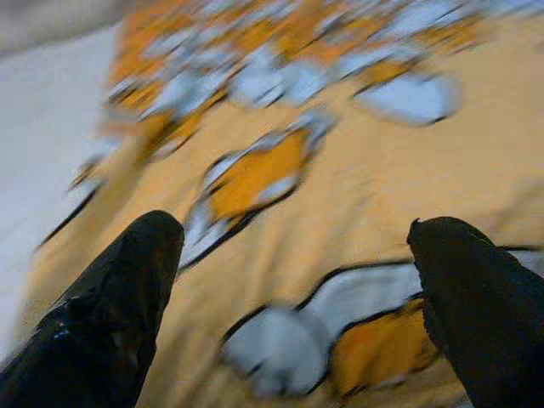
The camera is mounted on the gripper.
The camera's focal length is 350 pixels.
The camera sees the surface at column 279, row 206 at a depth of 33.5 centimeters.
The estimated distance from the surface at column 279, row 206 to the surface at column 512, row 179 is 23.8 centimeters.
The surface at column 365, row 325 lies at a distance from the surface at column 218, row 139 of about 27.3 centimeters.
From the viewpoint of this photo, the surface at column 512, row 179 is 34.5 centimeters away.
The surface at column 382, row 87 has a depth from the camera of 46.9 centimeters.
